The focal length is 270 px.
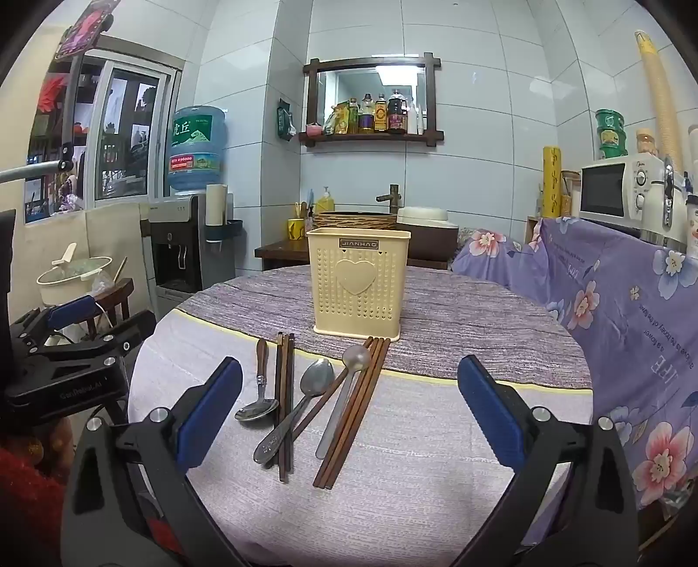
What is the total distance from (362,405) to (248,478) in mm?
135

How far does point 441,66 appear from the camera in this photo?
1.055 meters

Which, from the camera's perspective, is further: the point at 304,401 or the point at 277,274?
the point at 277,274

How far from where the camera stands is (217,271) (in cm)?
110.1

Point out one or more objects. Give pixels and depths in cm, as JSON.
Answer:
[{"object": "table", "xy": [436, 502], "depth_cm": 13.9}, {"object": "cream holder", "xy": [359, 288], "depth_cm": 37.1}]

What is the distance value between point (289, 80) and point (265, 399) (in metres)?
1.492

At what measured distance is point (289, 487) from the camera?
157 mm

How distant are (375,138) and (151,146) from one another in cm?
114.5

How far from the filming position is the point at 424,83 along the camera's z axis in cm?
112.5

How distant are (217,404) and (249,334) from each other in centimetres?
33.4

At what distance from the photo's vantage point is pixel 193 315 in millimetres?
441

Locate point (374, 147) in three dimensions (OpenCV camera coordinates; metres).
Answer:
(0.133, -0.715, 1.295)

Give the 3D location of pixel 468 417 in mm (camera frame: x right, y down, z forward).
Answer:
(119, 136, 225)

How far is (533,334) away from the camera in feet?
1.211

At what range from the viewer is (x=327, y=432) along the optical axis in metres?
0.219

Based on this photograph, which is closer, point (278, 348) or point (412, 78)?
point (278, 348)

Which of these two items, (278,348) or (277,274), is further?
(277,274)

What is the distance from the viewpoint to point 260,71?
92.3 centimetres
